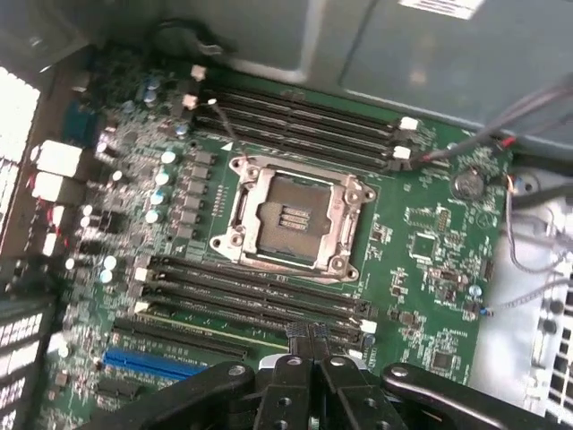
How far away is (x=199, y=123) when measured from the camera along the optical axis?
9.57 inches

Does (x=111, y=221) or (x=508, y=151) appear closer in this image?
(x=111, y=221)

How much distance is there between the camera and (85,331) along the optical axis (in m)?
0.237

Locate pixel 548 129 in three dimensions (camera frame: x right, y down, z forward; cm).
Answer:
(17.2, -5.9, 22.8)

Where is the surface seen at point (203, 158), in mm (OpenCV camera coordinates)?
(-55, -41, 239)

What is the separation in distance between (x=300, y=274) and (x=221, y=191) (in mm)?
79

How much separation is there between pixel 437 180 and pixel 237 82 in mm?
157

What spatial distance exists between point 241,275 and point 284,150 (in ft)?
0.297

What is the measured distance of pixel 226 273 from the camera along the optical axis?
9.32 inches

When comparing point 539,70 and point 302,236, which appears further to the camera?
point 302,236

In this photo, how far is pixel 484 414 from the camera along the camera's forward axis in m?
0.078

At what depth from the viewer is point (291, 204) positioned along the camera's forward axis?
0.792 ft

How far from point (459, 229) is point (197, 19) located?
21.9 centimetres

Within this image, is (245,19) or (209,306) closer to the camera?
(245,19)

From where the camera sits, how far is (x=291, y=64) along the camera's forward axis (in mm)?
234

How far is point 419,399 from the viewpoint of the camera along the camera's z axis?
0.088 m

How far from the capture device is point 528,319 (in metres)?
0.254
